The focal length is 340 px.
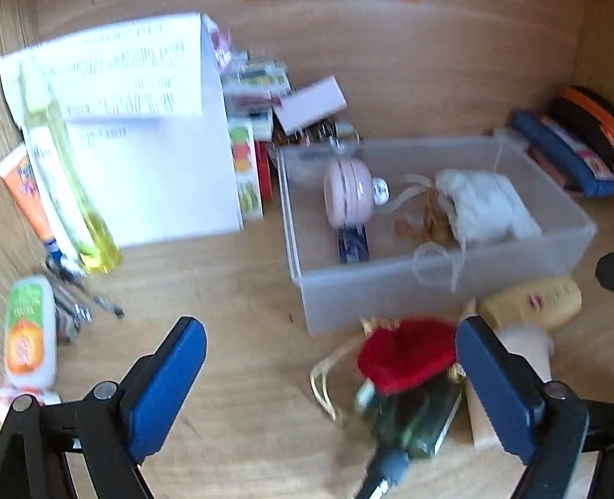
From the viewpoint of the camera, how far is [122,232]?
0.309 metres

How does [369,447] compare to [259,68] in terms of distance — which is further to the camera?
[259,68]

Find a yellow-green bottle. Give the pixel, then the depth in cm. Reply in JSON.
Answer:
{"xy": [64, 171], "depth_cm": 22.1}

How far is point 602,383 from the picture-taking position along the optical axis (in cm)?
17.0

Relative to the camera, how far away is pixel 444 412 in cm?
16.5

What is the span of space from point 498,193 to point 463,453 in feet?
0.743

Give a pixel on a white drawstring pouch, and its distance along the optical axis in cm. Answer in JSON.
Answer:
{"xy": [483, 206], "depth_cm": 26.4}

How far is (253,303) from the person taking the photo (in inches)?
10.67

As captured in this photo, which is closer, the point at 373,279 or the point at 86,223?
the point at 373,279

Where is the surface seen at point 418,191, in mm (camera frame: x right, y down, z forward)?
(117, -61, 337)

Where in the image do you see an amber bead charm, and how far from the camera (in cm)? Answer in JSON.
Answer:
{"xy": [428, 220], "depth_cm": 31.8}

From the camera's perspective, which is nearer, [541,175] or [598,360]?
[598,360]

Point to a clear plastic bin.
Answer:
(370,283)

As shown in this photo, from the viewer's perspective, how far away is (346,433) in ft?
0.636

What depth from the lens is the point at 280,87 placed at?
10.39 inches

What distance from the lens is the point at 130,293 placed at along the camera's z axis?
27.9 centimetres

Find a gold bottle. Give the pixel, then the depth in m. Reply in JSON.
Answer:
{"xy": [532, 305], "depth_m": 0.218}

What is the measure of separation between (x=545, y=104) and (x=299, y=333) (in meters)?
0.531

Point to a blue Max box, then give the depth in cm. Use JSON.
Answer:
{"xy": [352, 246], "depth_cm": 29.7}

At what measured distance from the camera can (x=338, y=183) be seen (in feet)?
0.911

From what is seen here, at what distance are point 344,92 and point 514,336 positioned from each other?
0.321 meters

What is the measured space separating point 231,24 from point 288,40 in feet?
0.221

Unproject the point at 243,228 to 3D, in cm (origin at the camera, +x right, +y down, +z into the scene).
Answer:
(-6.4, -2.1, 33.3)
